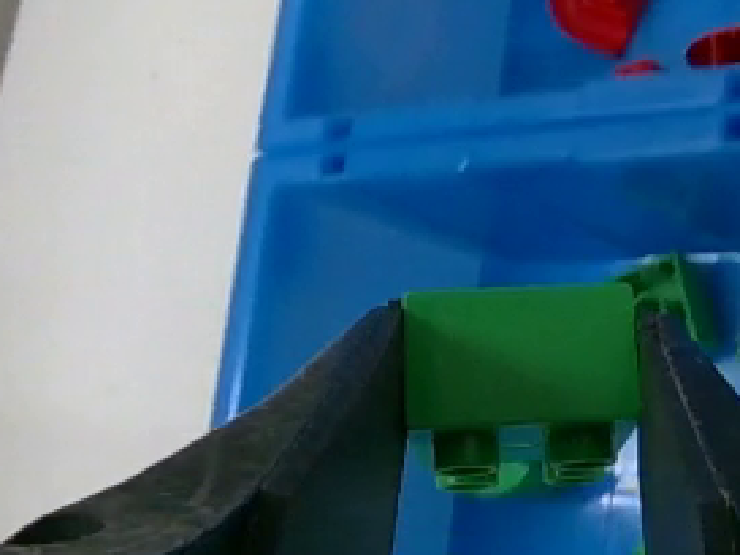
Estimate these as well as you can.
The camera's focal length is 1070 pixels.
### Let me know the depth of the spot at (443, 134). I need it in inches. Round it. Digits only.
12

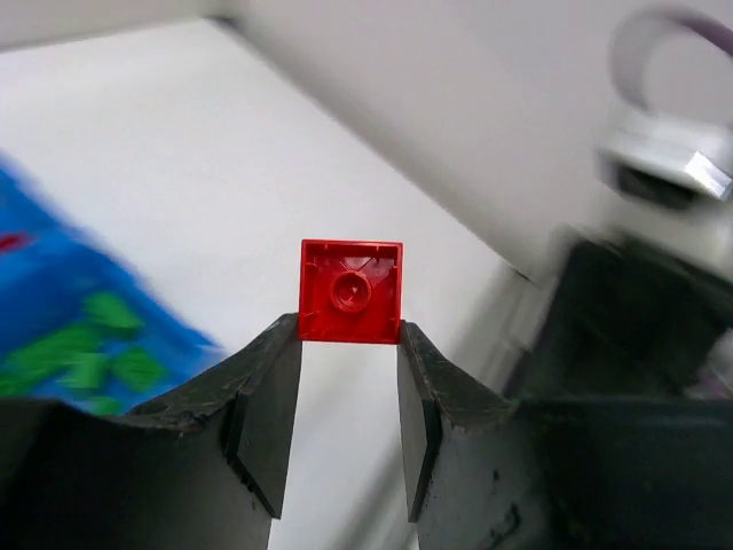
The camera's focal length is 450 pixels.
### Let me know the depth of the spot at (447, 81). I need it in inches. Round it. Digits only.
28

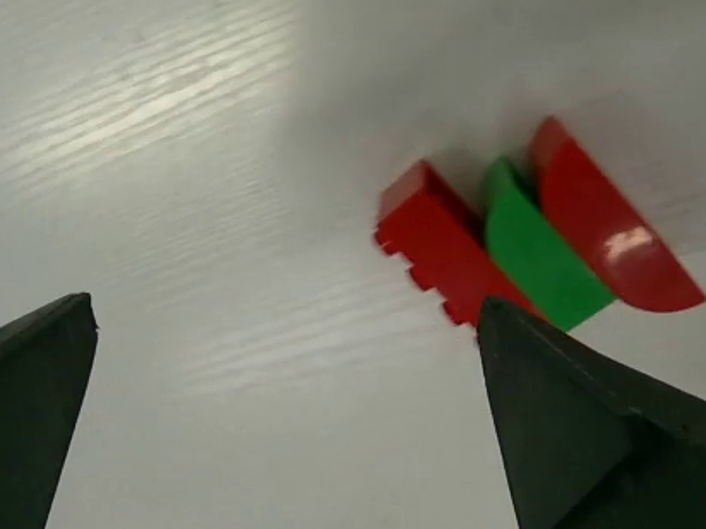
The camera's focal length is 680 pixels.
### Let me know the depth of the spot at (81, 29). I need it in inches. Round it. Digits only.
8

